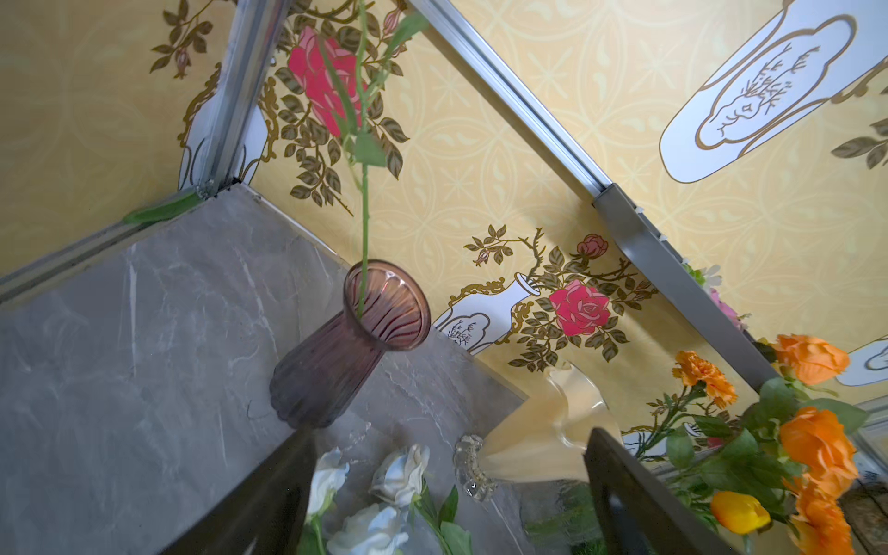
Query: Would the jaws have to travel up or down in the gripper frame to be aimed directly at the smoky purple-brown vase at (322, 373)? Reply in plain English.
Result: Move the gripper down.
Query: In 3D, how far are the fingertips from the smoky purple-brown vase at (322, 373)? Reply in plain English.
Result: The smoky purple-brown vase is 27.7 cm away.
